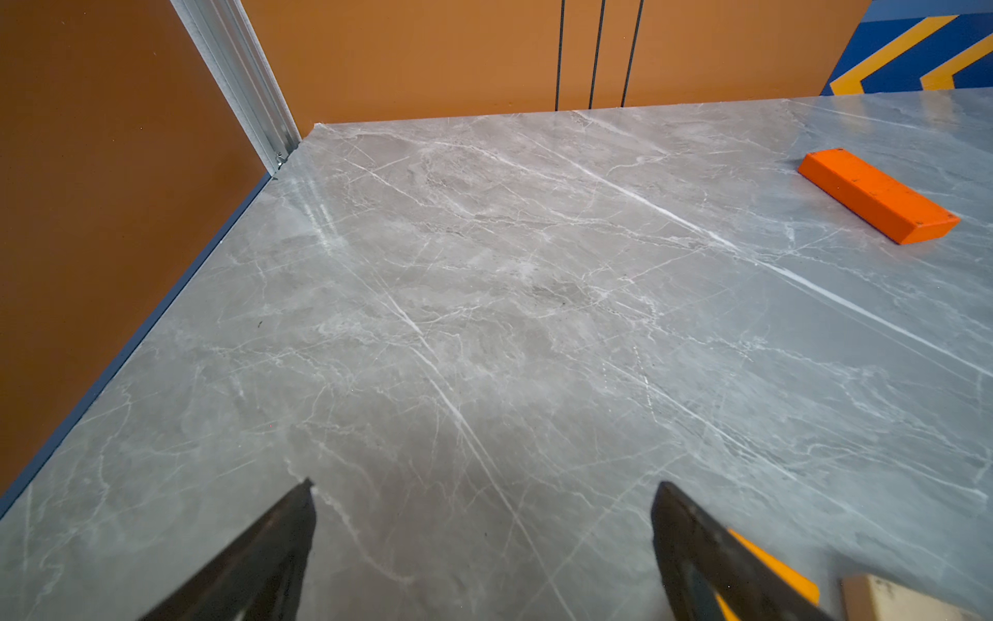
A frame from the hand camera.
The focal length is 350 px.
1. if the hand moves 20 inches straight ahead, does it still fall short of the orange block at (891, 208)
No
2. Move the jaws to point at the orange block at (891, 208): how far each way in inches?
10.2 to the right, 1.6 up
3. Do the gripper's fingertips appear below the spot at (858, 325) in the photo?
Yes
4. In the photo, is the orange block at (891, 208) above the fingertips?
Yes
